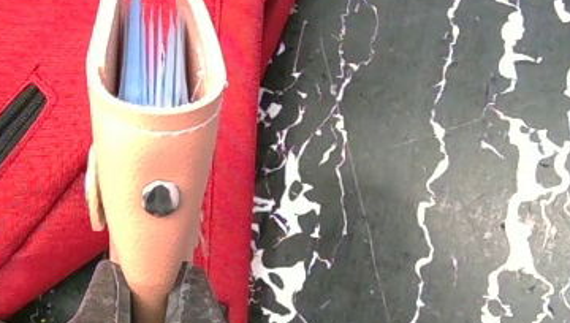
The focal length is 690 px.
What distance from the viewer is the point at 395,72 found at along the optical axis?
0.32 m

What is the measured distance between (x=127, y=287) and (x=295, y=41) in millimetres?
237

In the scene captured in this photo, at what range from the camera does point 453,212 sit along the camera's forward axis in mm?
302

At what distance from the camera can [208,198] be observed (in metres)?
0.29

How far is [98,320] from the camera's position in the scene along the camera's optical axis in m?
0.10

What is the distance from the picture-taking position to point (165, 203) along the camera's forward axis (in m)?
0.11

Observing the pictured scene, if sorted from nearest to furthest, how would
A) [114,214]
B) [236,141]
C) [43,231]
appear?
[114,214], [236,141], [43,231]

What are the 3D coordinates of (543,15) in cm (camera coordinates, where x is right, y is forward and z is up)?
(10.7, 30.6, 6.1)

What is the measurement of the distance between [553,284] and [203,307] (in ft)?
0.69

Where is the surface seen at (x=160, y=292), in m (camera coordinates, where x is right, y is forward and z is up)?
(-0.022, 0.121, -0.024)

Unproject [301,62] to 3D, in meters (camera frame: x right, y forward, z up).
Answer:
(0.007, 0.339, 0.047)

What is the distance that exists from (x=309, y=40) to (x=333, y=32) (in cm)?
1.2

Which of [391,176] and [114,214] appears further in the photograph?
[391,176]

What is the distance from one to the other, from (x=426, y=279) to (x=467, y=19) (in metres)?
0.12

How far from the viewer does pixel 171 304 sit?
0.11 meters

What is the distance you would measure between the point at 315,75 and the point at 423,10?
0.182 ft

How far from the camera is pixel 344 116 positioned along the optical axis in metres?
0.33

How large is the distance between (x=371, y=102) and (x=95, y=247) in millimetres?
150

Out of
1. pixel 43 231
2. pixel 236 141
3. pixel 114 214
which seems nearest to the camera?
pixel 114 214

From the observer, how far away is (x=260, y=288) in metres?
0.32

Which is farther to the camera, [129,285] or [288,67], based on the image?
[288,67]

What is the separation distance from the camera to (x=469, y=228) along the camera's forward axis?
0.30 meters
